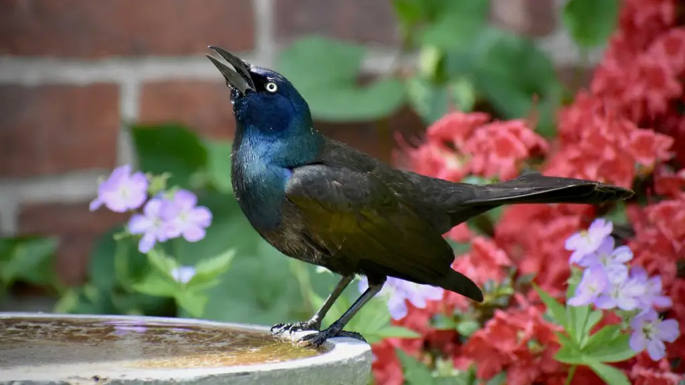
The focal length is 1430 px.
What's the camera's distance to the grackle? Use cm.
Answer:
87.7 centimeters.
